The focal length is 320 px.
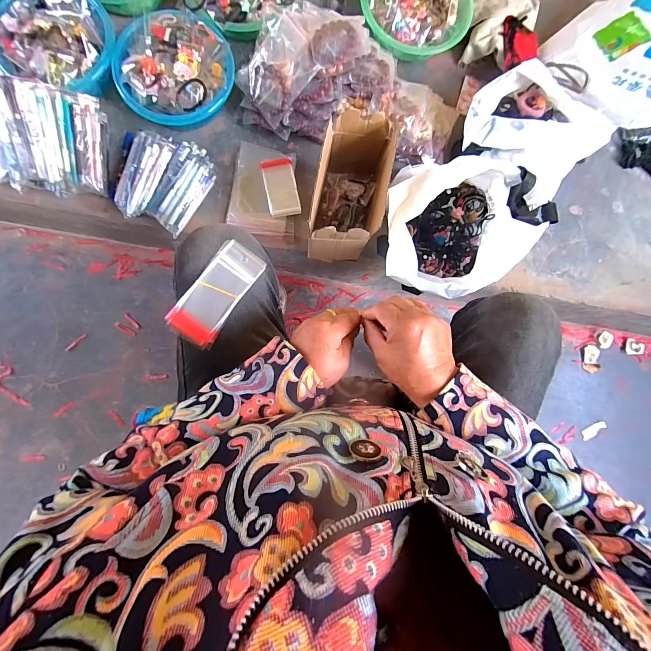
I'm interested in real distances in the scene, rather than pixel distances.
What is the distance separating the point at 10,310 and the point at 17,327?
0.148 feet

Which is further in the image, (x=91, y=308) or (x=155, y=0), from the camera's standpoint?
(x=91, y=308)

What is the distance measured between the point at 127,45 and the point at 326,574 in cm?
88.2

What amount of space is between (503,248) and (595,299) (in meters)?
0.323

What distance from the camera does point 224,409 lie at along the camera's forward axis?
0.300 meters

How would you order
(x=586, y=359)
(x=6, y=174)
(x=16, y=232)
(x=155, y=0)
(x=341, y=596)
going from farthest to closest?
1. (x=586, y=359)
2. (x=16, y=232)
3. (x=155, y=0)
4. (x=6, y=174)
5. (x=341, y=596)

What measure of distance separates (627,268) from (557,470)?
72.7 cm

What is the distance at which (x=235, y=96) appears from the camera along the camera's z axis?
0.695 meters

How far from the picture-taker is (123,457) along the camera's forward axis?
287 millimetres

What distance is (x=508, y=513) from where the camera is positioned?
210 millimetres

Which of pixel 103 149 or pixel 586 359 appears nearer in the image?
pixel 103 149

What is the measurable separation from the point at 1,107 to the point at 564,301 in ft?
3.743

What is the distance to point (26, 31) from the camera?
0.586m

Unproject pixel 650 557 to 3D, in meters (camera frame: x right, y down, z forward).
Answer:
(0.234, 0.168, 0.233)

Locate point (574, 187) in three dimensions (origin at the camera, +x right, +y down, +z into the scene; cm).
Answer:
(57.4, -31.7, 74.8)

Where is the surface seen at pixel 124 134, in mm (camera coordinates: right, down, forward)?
(-425, -405, 685)

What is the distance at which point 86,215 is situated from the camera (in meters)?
0.693

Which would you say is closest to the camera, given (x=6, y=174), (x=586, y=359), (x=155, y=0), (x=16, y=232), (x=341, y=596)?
(x=341, y=596)

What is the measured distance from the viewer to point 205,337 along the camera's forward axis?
1.266ft

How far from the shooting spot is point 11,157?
0.567 metres

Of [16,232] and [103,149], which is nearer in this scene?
[103,149]

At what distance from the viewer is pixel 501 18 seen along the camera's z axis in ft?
2.370

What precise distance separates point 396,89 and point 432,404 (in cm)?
65.3
